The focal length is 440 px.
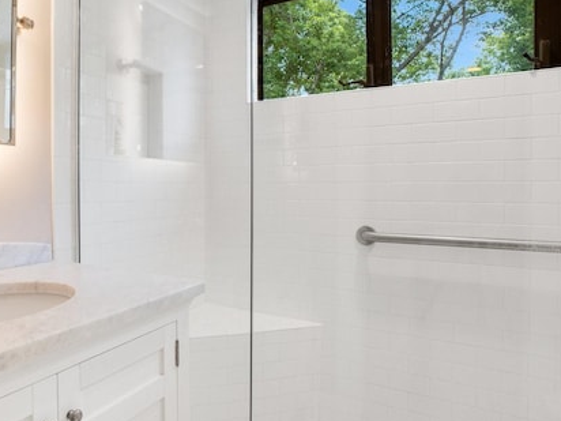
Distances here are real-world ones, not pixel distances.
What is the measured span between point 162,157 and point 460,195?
1.33 m

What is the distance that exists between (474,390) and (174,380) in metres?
1.36

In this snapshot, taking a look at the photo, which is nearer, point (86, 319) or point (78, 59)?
point (86, 319)

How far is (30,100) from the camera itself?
4.52 ft

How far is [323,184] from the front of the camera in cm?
215

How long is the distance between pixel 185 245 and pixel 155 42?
997 mm

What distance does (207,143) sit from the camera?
228 cm

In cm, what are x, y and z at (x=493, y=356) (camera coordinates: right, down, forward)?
(82, 57, 188)

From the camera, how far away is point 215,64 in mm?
2224

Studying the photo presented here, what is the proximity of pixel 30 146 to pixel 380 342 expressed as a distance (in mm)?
1638

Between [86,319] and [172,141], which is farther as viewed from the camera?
[172,141]

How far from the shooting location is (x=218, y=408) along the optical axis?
182 centimetres

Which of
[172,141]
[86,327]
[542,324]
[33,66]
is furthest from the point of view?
[172,141]

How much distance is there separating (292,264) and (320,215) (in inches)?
10.9

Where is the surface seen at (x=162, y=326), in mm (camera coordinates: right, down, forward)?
(-273, 266, 1005)

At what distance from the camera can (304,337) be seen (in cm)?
210

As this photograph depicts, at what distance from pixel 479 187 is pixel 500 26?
2.21 feet

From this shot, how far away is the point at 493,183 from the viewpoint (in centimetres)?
188

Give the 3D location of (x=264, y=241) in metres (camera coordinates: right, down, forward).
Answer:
(-0.09, 0.15, 2.21)

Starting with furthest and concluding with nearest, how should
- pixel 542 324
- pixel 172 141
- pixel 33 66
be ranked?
pixel 172 141, pixel 542 324, pixel 33 66

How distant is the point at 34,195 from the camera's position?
139cm

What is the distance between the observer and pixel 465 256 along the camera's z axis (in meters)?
1.94
